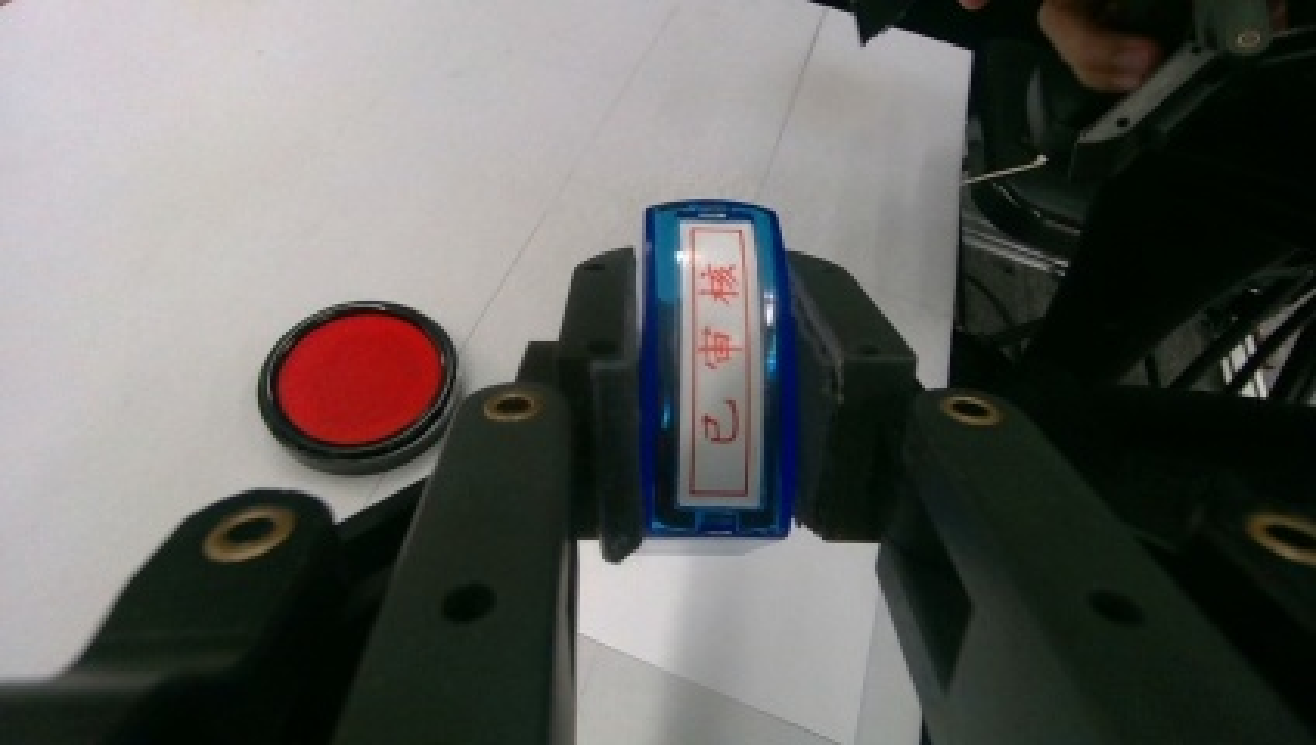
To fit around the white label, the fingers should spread 1.1 centimetres.
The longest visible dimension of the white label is 4.4 centimetres.
